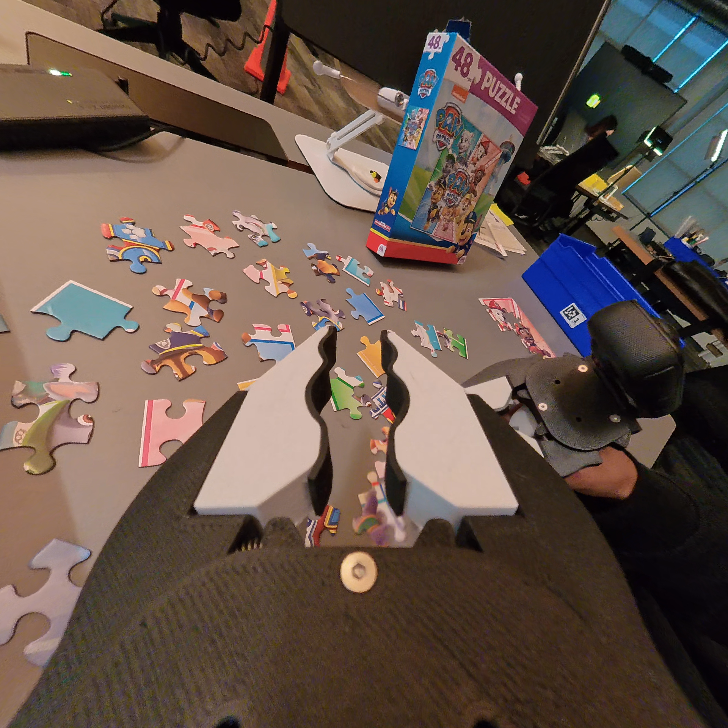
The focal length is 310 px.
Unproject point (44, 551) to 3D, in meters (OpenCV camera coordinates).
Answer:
(-0.145, 0.085, 0.138)

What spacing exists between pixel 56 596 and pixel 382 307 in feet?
1.063

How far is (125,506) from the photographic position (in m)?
0.160

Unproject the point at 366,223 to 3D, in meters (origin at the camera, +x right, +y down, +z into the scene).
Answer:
(0.003, -0.207, 0.451)

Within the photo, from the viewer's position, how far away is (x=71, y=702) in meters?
0.040

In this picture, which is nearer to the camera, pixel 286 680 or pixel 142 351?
pixel 286 680

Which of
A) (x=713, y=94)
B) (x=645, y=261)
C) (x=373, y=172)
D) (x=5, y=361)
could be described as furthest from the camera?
(x=713, y=94)

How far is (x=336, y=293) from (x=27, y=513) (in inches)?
10.74

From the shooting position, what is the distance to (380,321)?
34.6 cm

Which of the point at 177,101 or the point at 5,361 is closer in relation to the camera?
the point at 5,361

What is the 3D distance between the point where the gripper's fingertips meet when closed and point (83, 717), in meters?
0.133

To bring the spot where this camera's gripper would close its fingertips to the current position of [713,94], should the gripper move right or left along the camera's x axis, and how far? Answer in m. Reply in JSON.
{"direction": "right", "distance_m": 5.385}

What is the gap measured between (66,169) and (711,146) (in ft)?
19.171

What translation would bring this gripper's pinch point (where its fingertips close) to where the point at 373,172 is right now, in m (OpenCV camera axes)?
(0.016, -0.311, 0.367)

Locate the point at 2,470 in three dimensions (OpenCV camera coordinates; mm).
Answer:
(-172, 51, 145)

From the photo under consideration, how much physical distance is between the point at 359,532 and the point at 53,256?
0.282 meters

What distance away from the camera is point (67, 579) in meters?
0.137

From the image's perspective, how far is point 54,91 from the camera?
24.9cm

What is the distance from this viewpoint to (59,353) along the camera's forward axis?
181 millimetres

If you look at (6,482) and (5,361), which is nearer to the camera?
(6,482)

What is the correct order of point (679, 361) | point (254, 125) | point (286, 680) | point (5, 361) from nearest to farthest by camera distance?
point (286, 680) < point (679, 361) < point (5, 361) < point (254, 125)

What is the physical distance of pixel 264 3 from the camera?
9.872ft

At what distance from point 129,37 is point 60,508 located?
2.336 m

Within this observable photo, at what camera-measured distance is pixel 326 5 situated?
0.268 meters

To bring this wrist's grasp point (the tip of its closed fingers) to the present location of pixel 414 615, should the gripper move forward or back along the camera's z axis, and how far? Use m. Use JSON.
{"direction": "back", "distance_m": 0.107}

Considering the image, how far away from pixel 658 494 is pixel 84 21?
9.312ft

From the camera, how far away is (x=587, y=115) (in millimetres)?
4733
